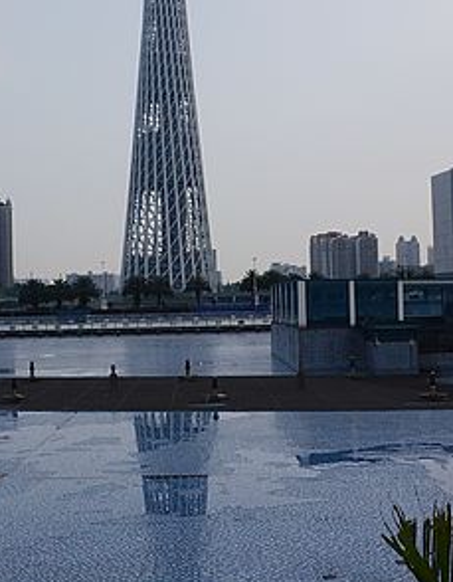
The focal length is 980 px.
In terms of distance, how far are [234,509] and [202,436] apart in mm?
4921

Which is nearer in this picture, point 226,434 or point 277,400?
point 226,434

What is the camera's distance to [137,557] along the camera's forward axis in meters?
9.56

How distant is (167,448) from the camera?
15.4 m

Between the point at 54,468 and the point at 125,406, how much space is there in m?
5.84

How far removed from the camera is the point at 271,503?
11.7 meters

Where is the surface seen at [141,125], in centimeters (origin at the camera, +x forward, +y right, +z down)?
(7964, -697, -1353)

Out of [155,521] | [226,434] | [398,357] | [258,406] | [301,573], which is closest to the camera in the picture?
[301,573]

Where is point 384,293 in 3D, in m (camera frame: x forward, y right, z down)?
(27.63, 4.48, 0.08)

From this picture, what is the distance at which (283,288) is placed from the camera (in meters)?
32.6

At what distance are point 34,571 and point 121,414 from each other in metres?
9.67

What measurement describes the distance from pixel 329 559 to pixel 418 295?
1913 centimetres

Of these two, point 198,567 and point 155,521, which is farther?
point 155,521

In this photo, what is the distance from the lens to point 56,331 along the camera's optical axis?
4679cm

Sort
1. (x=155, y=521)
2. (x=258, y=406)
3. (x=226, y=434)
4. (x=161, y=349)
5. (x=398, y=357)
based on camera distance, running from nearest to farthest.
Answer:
(x=155, y=521)
(x=226, y=434)
(x=258, y=406)
(x=398, y=357)
(x=161, y=349)

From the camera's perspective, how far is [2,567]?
9246 mm

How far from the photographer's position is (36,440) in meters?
16.3

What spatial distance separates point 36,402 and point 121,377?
210 inches

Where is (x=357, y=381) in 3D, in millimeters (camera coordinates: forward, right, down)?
(24006, 3205, 2208)

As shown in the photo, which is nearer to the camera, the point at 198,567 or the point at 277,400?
the point at 198,567

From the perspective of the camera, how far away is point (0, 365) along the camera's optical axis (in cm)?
3126

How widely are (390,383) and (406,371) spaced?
2392mm

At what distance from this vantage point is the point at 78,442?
16009 mm
